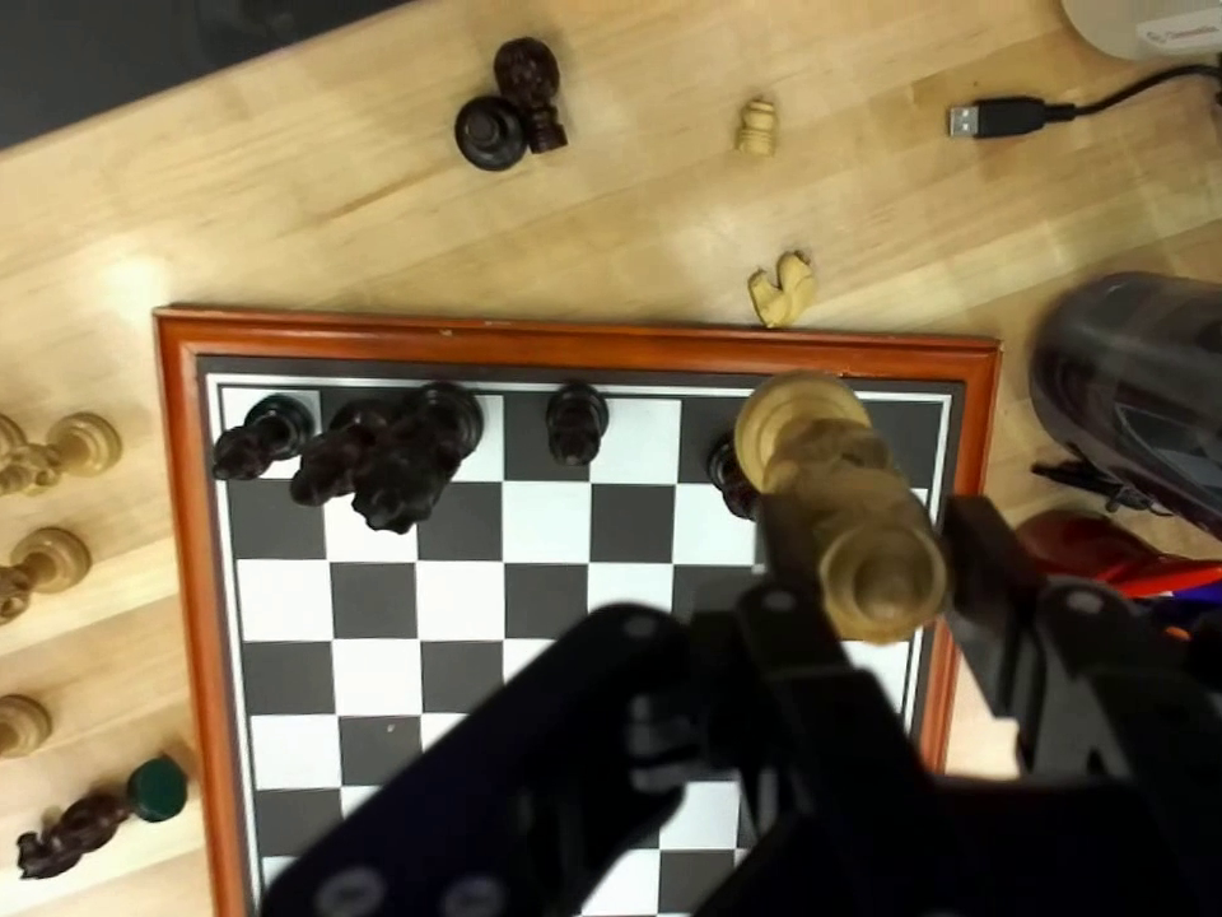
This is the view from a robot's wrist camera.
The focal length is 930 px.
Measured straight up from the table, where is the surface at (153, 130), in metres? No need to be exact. Approximately 0.00 m
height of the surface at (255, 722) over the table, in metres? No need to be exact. Approximately 0.02 m
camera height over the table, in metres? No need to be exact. Approximately 0.43 m
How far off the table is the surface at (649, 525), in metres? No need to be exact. Approximately 0.02 m
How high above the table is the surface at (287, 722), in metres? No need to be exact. Approximately 0.02 m
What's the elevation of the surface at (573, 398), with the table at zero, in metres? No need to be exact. Approximately 0.03 m
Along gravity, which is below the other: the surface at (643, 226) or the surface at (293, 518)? The surface at (643, 226)
